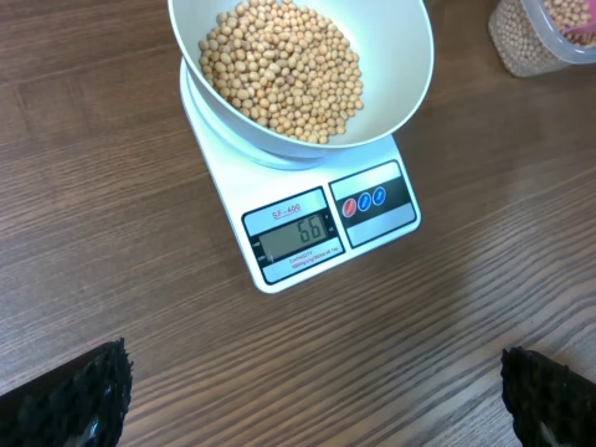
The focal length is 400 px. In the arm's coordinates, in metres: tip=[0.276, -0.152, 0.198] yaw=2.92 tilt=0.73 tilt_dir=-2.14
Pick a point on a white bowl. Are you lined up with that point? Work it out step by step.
White bowl: at (384, 26)
Going straight down, the gripper lands at: (237, 330)
Error right in the image: about 0.087 m
Error up in the image: about 0.220 m
Image right, in the arm's axes = (cos(yaw), sin(yaw)) = (cos(2.92), sin(2.92)) = (-0.976, 0.220)
Image up, in the arm's axes = (-sin(yaw), cos(yaw)) = (-0.220, -0.976)
Move = error right * image right + error up * image up = 0.087 * (-0.976, 0.220) + 0.220 * (-0.220, -0.976) = (-0.133, -0.196) m
Goal = tip + move = (0.276, -0.152) + (-0.133, -0.196) = (0.143, -0.348) m
Length of the move = sqrt((-0.133)^2 + (-0.196)^2) = 0.237 m
Lined up (within 0.02 m)? 0.237 >= 0.02, so no
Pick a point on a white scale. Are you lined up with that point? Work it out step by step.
White scale: at (316, 209)
Going straight down, the gripper lands at: (237, 330)
Error right in the image: about 0.051 m
Error up in the image: about 0.091 m
Image right, in the arm's axes = (cos(yaw), sin(yaw)) = (cos(2.92), sin(2.92)) = (-0.976, 0.220)
Image up, in the arm's axes = (-sin(yaw), cos(yaw)) = (-0.220, -0.976)
Move = error right * image right + error up * image up = 0.051 * (-0.976, 0.220) + 0.091 * (-0.220, -0.976) = (-0.070, -0.078) m
Goal = tip + move = (0.276, -0.152) + (-0.070, -0.078) = (0.206, -0.230) m
Length of the move = sqrt((-0.070)^2 + (-0.078)^2) = 0.105 m
Lined up (within 0.02 m)? 0.105 >= 0.02, so no
